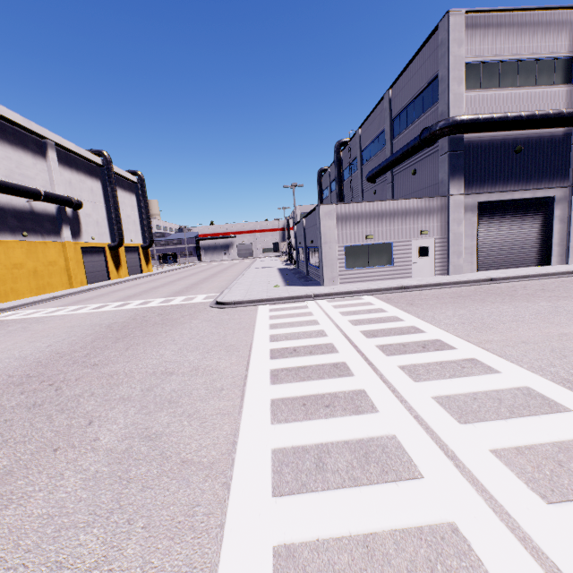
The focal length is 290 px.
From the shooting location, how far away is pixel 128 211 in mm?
44969

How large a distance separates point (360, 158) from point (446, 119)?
54.7 feet

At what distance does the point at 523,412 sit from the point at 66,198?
3721 cm

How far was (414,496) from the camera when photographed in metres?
3.28

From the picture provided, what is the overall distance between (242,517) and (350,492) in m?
1.28

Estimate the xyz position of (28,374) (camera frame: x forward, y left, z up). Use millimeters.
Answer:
(7938, 7156, -2443)

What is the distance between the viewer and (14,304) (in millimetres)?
20859

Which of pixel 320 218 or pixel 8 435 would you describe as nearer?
pixel 8 435

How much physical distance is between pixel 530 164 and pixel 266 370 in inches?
836

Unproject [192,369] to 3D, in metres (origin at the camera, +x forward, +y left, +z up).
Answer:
(7.39, 2.41, -2.14)

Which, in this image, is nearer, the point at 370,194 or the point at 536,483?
the point at 536,483

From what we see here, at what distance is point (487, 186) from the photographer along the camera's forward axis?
17.8 m

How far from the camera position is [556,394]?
5.02m

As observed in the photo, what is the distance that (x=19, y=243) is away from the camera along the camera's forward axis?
24672mm

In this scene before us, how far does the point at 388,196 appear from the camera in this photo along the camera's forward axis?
84.9 feet

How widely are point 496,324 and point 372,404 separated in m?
6.32

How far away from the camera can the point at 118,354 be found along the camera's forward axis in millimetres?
9047

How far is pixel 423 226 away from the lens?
701 inches

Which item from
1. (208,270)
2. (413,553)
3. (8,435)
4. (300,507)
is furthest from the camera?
(208,270)

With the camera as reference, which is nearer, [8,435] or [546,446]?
[546,446]

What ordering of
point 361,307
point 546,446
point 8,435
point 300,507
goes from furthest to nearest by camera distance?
1. point 361,307
2. point 8,435
3. point 546,446
4. point 300,507

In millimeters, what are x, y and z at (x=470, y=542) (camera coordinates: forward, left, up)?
(2752, -1767, -2455)

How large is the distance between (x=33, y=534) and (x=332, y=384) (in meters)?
4.77
